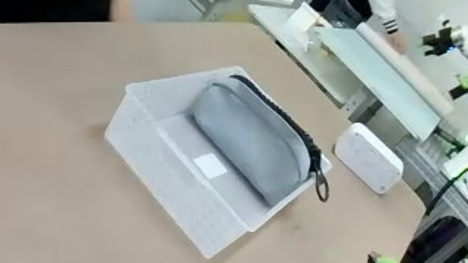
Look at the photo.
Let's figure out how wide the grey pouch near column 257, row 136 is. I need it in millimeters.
102 millimeters.
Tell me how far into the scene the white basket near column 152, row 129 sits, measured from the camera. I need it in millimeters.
579 millimeters.
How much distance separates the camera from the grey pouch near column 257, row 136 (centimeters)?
72.2 centimeters.
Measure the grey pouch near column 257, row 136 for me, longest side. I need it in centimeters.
18.7 centimeters.
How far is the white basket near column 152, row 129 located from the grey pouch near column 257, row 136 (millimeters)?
197 millimeters.
